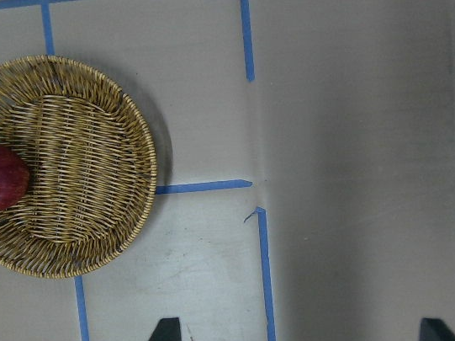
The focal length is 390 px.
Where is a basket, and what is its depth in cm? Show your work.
Position in the image: (81, 134)
Edges: (72, 60), (72, 275)
Apparent size = 275 - 60 = 215 px
True size ≈ 24.1 cm
Depth = focal length * true size / apparent size = 390 * 24.1 / 215 = 43.7 cm
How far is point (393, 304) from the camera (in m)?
0.487
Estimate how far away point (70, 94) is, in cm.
46.1
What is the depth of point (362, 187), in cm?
47.2
